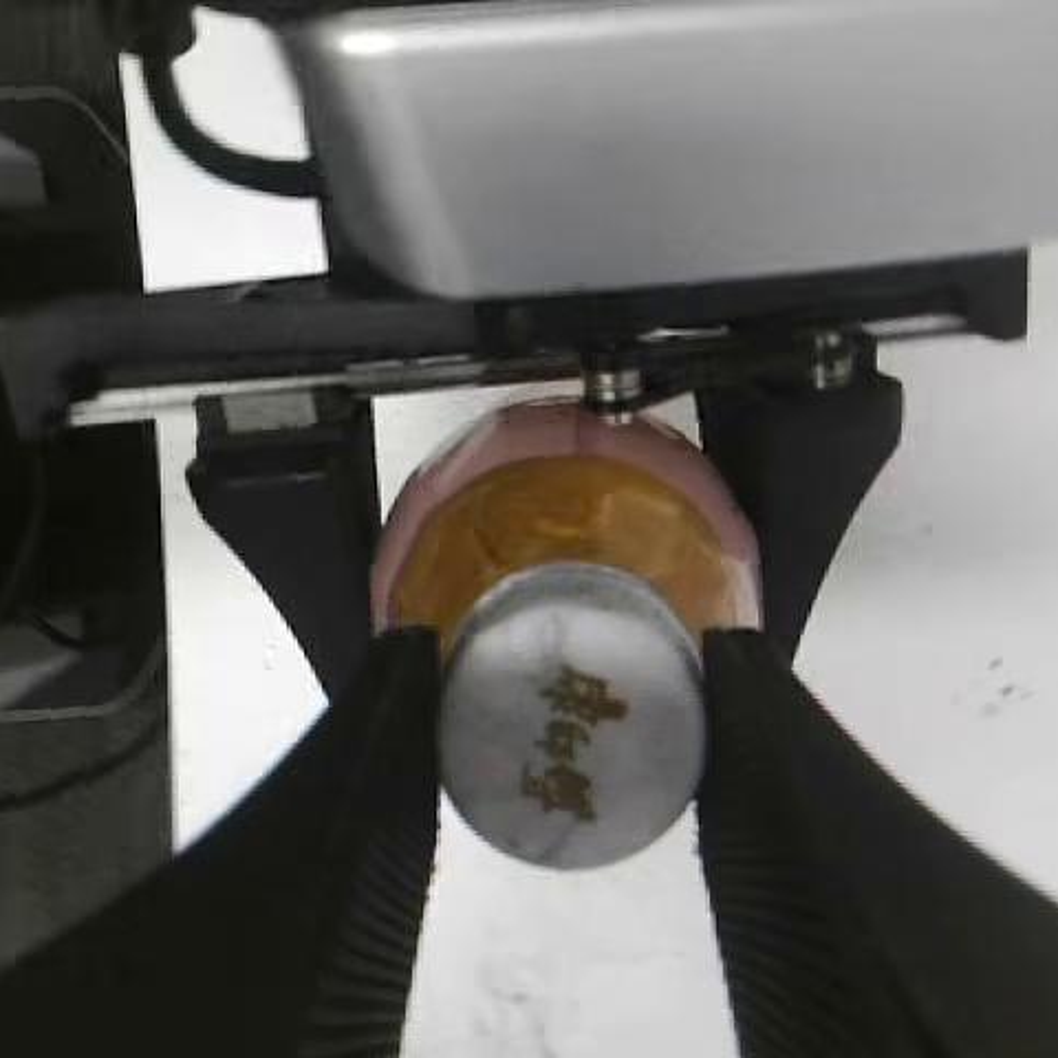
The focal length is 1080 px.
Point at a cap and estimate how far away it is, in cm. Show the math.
Location: (571, 737)
Opposite edges: (571, 565), (571, 867)
Span in the image = 867 - 565 = 302 px
Physical span: about 3.3 cm
Distance from the camera = focal length * physical span / span in the image = 1080 * 3.3 / 302 = 11.8 cm
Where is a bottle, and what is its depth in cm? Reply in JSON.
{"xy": [567, 545], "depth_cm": 14.2}
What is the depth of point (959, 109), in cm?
9.0
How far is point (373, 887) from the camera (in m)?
0.085
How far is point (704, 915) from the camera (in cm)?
35.2
